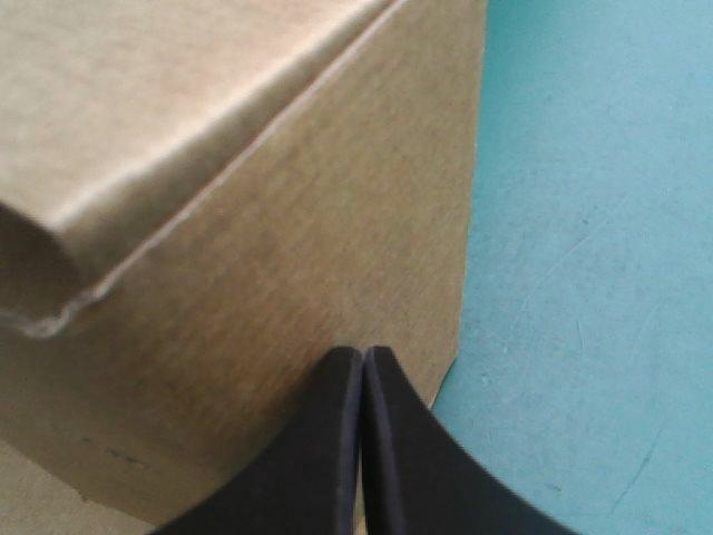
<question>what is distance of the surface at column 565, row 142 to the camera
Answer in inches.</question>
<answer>11.7</answer>
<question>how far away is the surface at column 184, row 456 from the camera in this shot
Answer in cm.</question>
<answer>9.8</answer>
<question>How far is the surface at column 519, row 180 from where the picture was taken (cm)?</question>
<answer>29.1</answer>
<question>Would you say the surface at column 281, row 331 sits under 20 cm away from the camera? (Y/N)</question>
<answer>Y</answer>
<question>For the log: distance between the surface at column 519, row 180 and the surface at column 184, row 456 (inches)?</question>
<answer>9.3</answer>
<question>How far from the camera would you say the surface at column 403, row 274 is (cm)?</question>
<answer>14.4</answer>
